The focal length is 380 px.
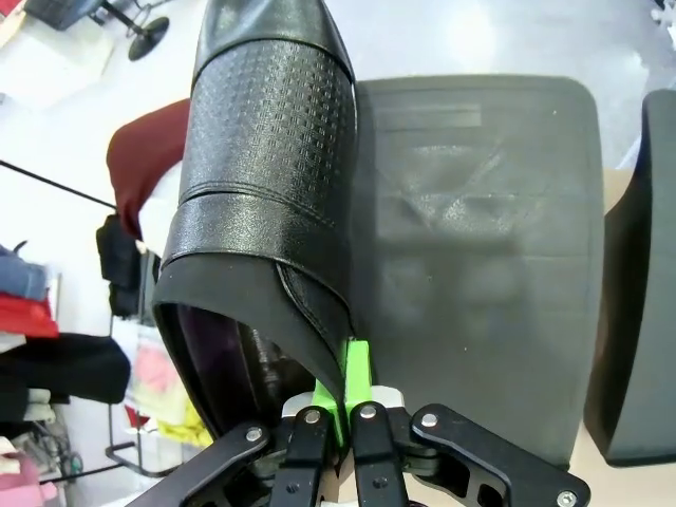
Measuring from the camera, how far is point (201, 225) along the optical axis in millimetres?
114

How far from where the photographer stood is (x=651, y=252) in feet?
0.590

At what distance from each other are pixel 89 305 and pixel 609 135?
2340 mm

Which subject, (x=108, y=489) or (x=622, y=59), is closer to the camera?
(x=622, y=59)

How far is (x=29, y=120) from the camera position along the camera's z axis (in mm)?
2315

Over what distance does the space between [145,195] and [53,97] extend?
92.94 inches

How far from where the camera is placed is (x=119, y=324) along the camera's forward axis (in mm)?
1347

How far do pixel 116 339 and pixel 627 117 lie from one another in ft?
6.381

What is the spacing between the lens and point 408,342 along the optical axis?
0.747 ft

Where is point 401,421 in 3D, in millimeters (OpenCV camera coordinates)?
(18, 49, 107)

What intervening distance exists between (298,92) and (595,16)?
54.91 inches

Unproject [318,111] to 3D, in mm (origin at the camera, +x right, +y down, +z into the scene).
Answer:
(-8, -54, 134)

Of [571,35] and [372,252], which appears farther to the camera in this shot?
[571,35]

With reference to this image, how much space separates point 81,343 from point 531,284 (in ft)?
4.277

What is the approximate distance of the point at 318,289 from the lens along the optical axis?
12.0cm

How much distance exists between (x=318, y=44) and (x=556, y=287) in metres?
0.178

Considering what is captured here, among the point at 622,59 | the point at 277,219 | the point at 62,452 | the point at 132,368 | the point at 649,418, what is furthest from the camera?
the point at 62,452

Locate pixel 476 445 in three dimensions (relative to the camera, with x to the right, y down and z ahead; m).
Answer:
(0.036, 0.049, 0.090)

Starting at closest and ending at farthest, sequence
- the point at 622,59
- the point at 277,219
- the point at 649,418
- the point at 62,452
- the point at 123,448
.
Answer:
the point at 277,219 < the point at 649,418 < the point at 622,59 < the point at 123,448 < the point at 62,452

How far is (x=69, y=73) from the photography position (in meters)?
1.808

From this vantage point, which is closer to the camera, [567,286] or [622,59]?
[567,286]

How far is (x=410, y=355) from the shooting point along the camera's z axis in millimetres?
228

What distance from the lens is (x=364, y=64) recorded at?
1147mm
